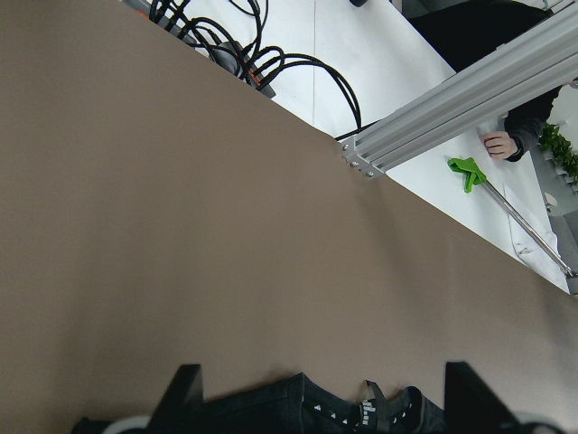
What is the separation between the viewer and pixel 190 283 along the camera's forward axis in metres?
0.345

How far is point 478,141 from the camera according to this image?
121.9 cm

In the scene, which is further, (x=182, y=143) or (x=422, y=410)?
(x=422, y=410)

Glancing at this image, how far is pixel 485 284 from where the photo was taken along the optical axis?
2.423ft

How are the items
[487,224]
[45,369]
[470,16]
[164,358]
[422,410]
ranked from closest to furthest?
[45,369], [164,358], [422,410], [487,224], [470,16]

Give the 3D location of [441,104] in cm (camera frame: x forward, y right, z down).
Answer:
(46.8, 16.9, -12.8)

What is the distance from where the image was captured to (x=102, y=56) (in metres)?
0.361

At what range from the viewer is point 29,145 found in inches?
11.66

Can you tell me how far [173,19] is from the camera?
18.82 inches

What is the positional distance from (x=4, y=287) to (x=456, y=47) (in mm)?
1455

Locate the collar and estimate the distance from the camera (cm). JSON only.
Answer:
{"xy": [361, 411], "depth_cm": 41.8}

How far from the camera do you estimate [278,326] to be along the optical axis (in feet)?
1.281

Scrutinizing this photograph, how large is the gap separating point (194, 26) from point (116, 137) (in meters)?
0.219

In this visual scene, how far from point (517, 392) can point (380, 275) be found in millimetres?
352

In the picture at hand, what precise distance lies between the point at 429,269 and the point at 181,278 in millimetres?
410

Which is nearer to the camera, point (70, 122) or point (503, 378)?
point (70, 122)

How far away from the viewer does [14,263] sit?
26.3cm

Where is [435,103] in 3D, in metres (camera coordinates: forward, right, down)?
(0.475, 0.165, -0.131)
